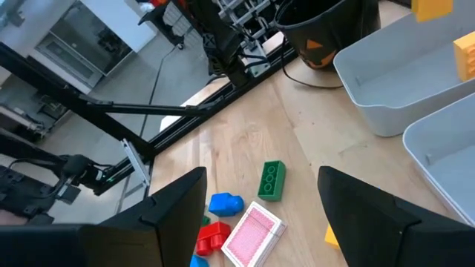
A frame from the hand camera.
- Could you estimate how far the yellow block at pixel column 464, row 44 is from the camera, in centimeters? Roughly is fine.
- ~28cm
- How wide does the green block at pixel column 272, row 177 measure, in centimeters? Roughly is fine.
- ~4cm
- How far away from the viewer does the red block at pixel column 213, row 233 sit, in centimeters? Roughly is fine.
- ~39cm
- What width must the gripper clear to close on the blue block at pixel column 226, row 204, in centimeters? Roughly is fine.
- ~4cm
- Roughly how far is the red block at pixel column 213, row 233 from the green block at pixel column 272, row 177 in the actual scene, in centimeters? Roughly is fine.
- ~13cm
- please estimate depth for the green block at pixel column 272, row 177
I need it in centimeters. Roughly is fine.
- ~39cm
